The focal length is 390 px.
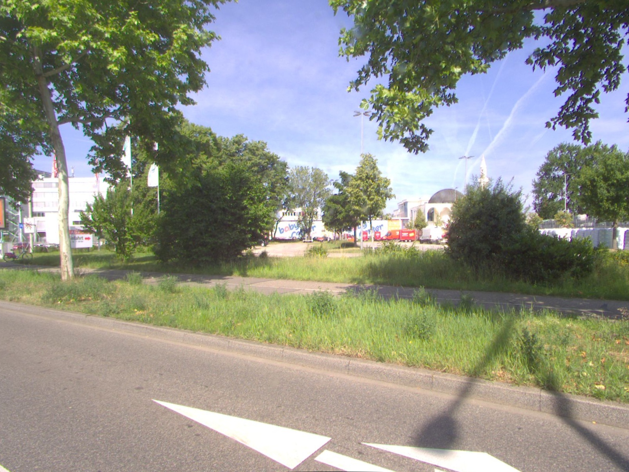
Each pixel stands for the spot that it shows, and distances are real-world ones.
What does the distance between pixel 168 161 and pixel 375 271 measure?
8841 millimetres

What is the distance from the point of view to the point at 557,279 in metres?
11.2

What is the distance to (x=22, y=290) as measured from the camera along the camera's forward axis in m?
11.8

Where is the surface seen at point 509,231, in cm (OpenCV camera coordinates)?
(647, -14, 1253)

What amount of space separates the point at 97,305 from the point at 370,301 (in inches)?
243

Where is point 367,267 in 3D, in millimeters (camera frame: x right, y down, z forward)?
(2040, 1152, 14626)

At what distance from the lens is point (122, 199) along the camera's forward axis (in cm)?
2489

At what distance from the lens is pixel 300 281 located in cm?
1429

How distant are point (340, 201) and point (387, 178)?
15234mm

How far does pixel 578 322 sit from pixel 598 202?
27.2m

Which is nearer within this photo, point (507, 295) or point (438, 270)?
point (507, 295)

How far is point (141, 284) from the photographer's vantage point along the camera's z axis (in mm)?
13421

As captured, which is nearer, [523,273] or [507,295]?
[507,295]

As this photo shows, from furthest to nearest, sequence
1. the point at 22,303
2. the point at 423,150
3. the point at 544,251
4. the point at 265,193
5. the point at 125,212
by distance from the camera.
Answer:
1. the point at 125,212
2. the point at 265,193
3. the point at 544,251
4. the point at 22,303
5. the point at 423,150

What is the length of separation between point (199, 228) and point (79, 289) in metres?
8.60

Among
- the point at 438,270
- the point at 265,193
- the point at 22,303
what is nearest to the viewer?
the point at 22,303

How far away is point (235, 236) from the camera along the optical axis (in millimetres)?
18945

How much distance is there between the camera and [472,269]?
12566 millimetres

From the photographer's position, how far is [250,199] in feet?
66.2

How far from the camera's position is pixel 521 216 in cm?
1290

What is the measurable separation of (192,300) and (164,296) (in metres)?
2.29

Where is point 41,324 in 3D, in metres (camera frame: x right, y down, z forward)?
(-5.32, 1.66, 7.76)

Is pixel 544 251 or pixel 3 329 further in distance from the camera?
pixel 544 251
